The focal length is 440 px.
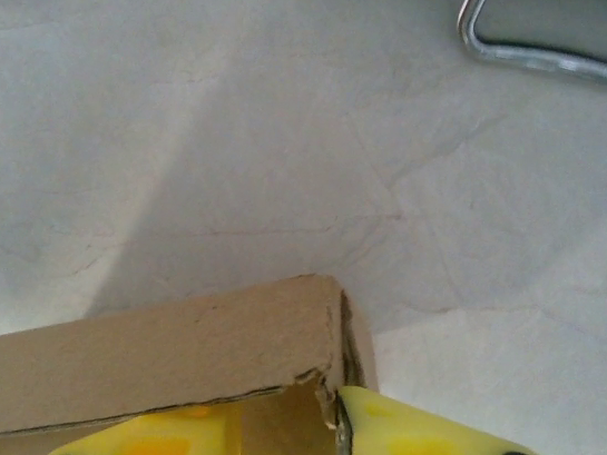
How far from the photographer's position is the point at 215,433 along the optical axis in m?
0.071

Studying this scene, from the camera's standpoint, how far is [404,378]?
0.771 feet

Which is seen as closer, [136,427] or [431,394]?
[136,427]

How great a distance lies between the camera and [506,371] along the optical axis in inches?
9.03

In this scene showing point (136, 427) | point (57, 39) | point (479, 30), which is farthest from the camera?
point (57, 39)

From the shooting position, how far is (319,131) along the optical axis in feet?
0.737

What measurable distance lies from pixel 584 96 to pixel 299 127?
13.4cm

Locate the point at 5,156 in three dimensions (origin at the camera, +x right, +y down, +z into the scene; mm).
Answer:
(-172, -41, 242)

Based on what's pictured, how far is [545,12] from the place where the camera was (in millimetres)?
207

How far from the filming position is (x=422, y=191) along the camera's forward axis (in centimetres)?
22.3

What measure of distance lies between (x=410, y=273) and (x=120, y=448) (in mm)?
182

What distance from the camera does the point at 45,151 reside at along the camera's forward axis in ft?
0.785

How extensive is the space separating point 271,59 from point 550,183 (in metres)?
0.149

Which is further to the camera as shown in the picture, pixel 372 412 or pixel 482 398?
pixel 482 398

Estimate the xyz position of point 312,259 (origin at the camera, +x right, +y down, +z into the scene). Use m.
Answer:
(0.004, 0.017, 0.232)

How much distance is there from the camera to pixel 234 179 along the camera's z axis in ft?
0.759

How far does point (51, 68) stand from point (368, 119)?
0.568 ft

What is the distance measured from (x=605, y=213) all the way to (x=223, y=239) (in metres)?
0.189

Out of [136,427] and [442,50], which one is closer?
[136,427]

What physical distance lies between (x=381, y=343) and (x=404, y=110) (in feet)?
0.395

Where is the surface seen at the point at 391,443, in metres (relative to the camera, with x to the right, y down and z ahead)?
(0.014, 0.034, 0.069)

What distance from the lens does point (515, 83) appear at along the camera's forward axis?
0.214 metres

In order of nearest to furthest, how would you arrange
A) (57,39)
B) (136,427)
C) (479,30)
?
(136,427), (479,30), (57,39)
